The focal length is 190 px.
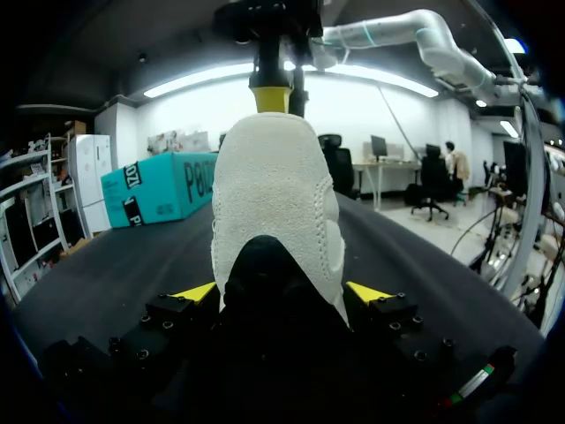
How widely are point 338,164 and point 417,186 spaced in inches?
73.70

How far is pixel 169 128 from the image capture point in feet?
8.786

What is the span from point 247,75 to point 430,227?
12.189 ft

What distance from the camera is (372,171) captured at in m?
2.905

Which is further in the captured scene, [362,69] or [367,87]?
[367,87]

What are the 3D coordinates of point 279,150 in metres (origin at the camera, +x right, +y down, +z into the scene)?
(-0.002, -0.032, 0.084)

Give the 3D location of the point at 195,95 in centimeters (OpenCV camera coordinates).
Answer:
(-160.0, -219.7, 256.1)

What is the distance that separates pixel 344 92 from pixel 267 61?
367.3 cm

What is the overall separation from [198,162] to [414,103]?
4666 mm

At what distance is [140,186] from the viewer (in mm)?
345

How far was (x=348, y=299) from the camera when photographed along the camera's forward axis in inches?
3.95

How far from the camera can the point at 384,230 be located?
0.239 metres

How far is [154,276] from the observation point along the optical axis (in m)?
0.166

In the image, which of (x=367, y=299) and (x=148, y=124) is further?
(x=148, y=124)

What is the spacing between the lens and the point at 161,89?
2.117 m

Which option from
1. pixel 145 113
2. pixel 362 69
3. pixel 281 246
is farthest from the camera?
pixel 145 113

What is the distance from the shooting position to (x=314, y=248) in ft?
0.275

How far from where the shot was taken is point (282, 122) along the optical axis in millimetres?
85

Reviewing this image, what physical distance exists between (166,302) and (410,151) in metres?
4.492

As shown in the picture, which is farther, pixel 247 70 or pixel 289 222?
pixel 247 70

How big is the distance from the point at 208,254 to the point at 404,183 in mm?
4267

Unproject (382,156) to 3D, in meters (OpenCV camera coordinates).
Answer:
(1.816, -1.121, 2.972)

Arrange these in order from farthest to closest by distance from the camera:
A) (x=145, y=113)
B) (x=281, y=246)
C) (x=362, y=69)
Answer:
(x=145, y=113), (x=362, y=69), (x=281, y=246)
